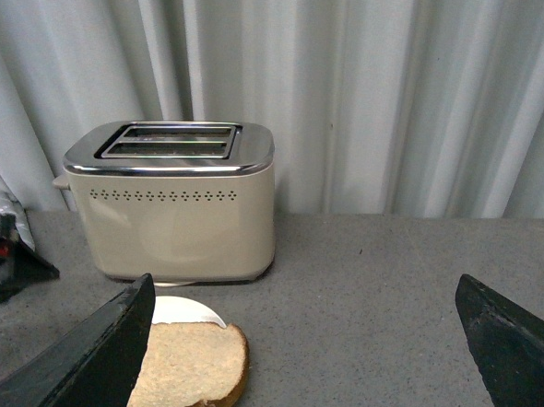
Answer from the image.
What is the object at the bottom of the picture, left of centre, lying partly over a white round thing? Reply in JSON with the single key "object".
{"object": "slice of bread"}
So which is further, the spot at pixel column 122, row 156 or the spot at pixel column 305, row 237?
the spot at pixel column 305, row 237
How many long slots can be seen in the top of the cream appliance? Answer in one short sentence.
There are two long slots in the top.
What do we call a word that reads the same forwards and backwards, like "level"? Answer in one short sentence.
A word like that is called a palindrome.
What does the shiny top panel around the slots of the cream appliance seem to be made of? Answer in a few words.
Shiny metal
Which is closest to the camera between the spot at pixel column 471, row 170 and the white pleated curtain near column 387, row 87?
the white pleated curtain near column 387, row 87
